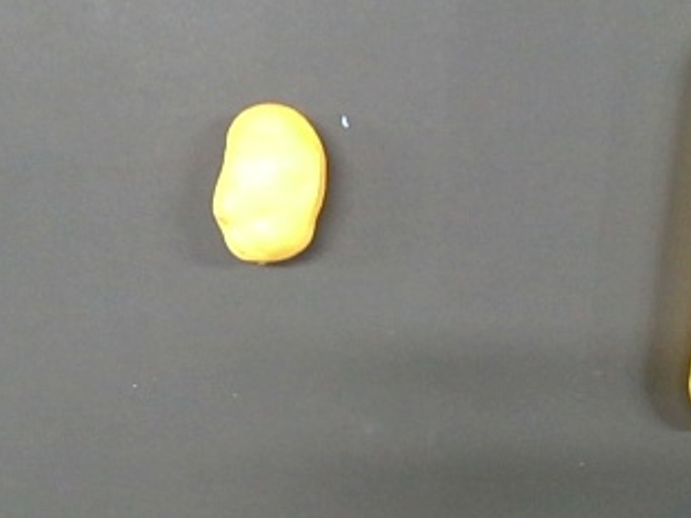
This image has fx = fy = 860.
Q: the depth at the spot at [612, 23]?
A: 54.0 centimetres
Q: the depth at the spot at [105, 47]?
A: 53.6 centimetres
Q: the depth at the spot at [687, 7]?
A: 53.9 centimetres
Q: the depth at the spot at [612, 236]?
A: 55.9 centimetres
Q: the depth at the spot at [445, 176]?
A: 55.2 centimetres
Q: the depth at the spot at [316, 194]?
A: 51.2 centimetres
